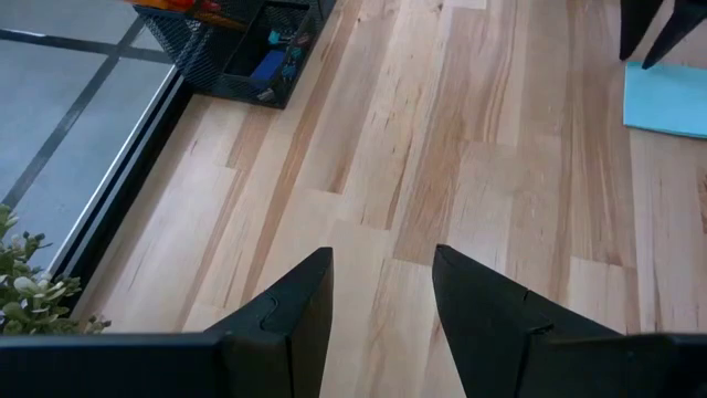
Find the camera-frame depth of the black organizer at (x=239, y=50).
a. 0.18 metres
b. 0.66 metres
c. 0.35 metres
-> c
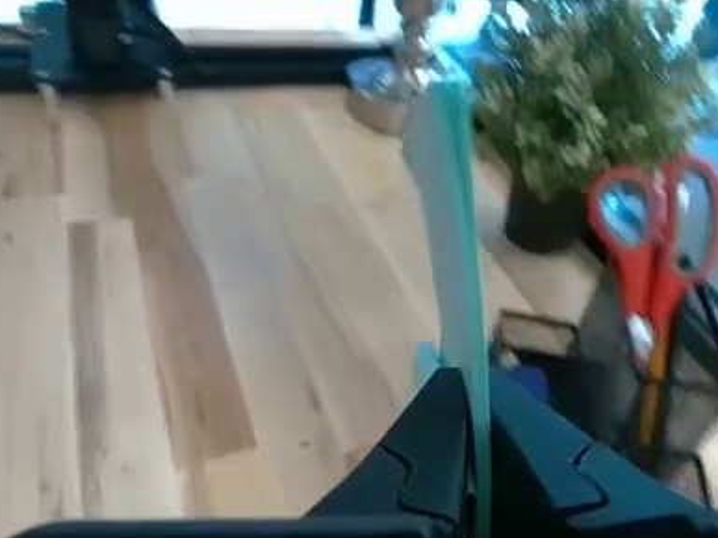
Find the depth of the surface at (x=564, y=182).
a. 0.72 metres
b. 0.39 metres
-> b
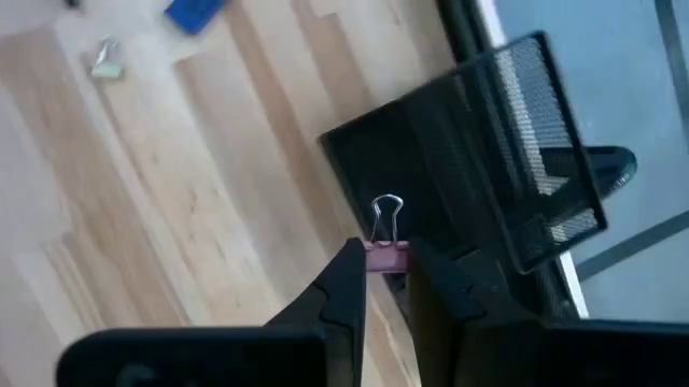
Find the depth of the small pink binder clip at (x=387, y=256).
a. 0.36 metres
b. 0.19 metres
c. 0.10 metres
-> c
